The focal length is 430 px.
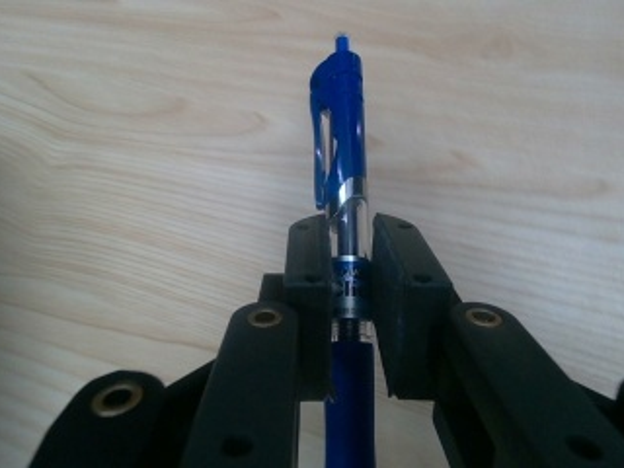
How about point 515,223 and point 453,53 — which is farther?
point 453,53

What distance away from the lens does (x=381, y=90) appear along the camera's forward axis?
182 millimetres

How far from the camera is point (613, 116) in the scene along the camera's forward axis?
162 millimetres

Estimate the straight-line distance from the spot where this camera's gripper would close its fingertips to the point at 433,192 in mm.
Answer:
65

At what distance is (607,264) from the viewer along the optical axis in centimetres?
14.1

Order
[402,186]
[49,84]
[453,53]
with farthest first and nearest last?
[49,84] → [453,53] → [402,186]

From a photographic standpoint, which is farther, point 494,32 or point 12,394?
point 494,32

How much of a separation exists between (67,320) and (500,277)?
15.9cm

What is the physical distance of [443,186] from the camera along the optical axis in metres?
0.16

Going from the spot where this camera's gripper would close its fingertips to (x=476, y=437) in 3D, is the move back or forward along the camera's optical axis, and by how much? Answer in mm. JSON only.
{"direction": "back", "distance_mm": 46}

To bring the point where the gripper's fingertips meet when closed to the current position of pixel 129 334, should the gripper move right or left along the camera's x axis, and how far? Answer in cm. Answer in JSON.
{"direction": "left", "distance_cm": 7.4}

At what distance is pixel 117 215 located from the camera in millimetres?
176

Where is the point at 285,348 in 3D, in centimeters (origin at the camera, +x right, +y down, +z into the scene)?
(-0.4, 1.8, 6.6)

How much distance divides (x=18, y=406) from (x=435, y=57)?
21.4 cm

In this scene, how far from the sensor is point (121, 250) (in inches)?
6.64

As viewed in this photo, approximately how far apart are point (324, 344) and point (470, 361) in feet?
0.09

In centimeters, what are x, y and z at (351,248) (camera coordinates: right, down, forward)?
(1.0, 0.4, 10.4)

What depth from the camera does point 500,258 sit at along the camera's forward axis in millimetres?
146

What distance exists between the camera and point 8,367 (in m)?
0.15

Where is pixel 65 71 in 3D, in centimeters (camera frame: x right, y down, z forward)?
(-12.7, -8.4, 21.6)

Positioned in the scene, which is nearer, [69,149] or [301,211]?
[301,211]

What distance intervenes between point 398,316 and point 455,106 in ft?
0.41

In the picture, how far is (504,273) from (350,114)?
0.07m

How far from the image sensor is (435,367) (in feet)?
0.26

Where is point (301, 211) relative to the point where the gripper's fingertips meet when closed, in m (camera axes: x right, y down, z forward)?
(-0.012, -0.015, 0.052)

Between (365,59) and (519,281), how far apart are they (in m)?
0.12

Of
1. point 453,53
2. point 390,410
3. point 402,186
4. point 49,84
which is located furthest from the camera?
point 49,84
